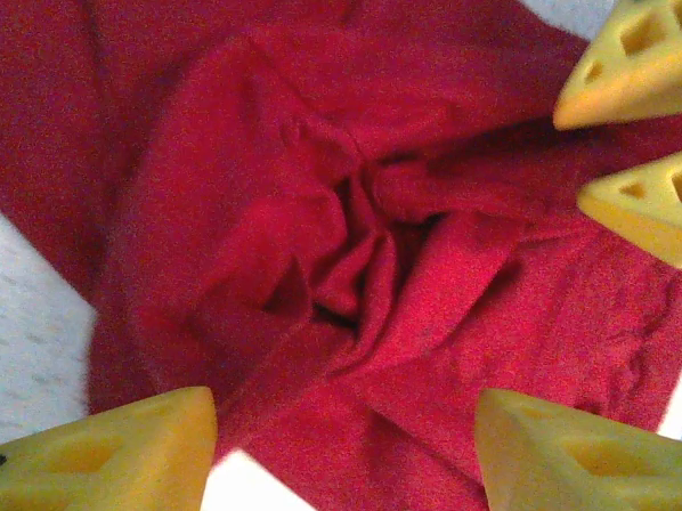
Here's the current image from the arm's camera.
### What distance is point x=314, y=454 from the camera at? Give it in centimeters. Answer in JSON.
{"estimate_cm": 17.7}

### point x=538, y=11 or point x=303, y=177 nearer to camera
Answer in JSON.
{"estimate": "point x=303, y=177"}

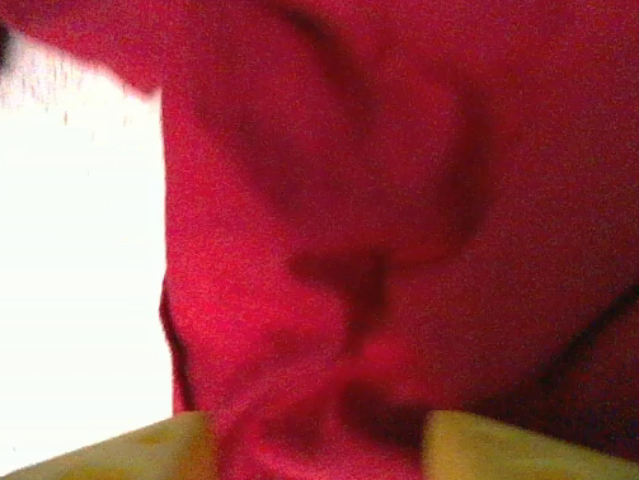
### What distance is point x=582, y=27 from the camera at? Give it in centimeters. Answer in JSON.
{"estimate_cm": 10.8}

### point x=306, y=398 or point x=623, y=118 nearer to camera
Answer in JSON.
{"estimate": "point x=623, y=118"}

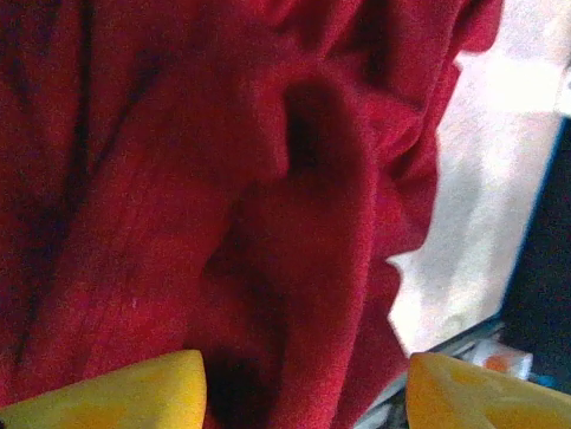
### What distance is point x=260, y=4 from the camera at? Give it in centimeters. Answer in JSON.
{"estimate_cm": 13.1}

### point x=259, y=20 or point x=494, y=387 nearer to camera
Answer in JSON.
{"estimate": "point x=494, y=387"}

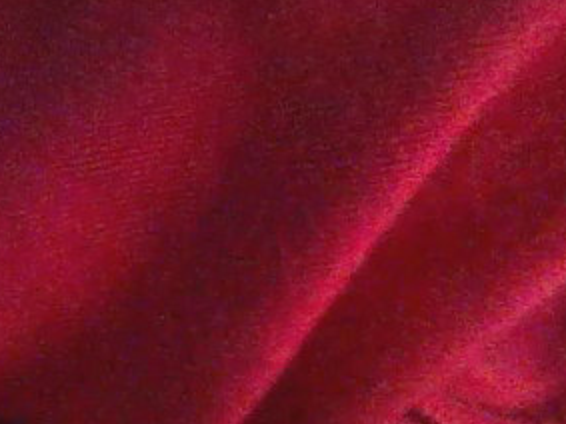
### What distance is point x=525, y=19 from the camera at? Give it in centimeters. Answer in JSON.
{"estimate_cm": 7.3}

